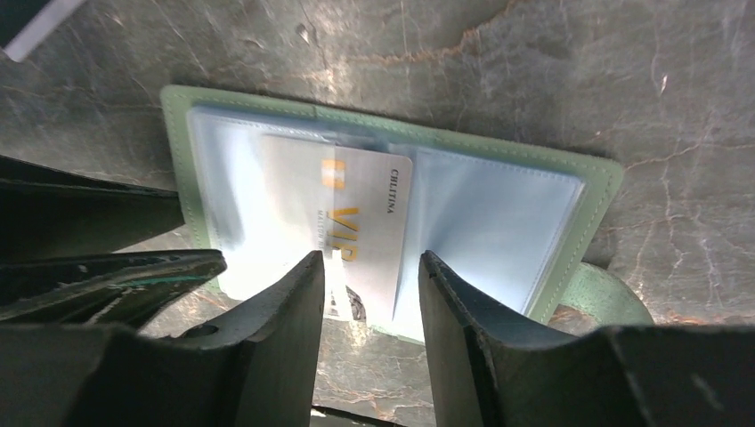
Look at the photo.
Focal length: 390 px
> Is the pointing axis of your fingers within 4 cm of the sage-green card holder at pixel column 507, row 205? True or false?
False
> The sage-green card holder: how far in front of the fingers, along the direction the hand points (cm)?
About 0.5 cm
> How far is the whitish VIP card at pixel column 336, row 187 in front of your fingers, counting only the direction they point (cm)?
About 1.7 cm
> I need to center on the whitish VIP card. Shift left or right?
Left
